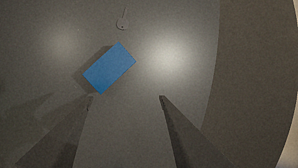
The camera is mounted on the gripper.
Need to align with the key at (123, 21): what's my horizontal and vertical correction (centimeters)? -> 1.2 centimeters left and 7.7 centimeters up in the gripper's own frame.
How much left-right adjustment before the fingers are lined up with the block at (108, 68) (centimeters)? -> About 3.7 centimeters left.
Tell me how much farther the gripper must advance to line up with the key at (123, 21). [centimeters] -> Close to 19.9 centimeters.
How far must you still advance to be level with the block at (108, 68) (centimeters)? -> Roughly 11.0 centimeters.
